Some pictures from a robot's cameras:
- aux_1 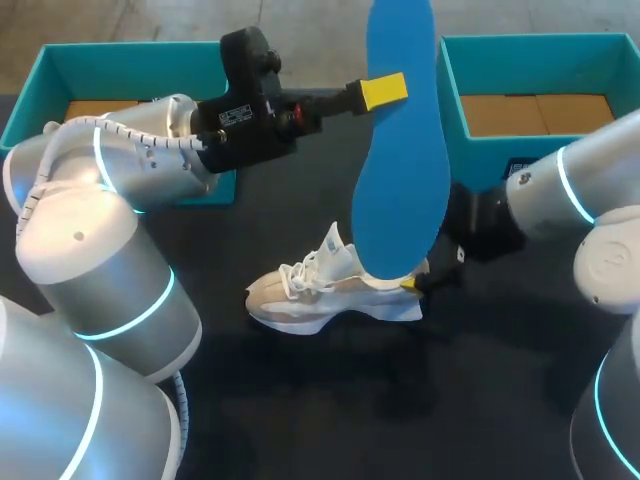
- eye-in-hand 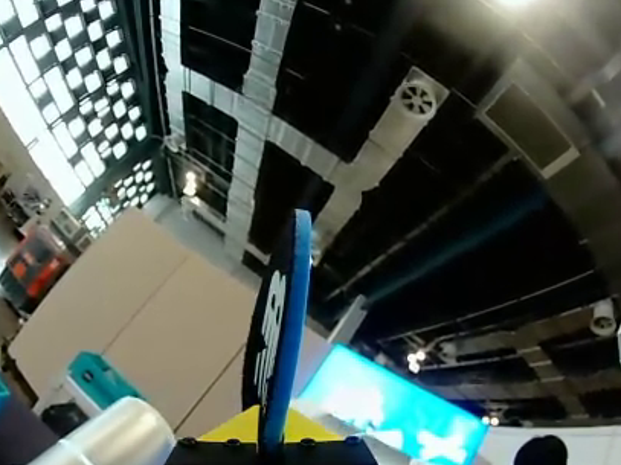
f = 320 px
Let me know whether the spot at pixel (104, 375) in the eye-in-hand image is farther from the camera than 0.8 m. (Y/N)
Y
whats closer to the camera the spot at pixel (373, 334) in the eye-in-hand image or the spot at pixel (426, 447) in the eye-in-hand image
The spot at pixel (426, 447) in the eye-in-hand image
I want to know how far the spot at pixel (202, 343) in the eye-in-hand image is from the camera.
1.96 m
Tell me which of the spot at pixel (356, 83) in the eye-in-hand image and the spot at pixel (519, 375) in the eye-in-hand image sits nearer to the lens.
The spot at pixel (356, 83) in the eye-in-hand image
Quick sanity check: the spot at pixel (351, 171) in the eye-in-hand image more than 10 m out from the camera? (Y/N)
N
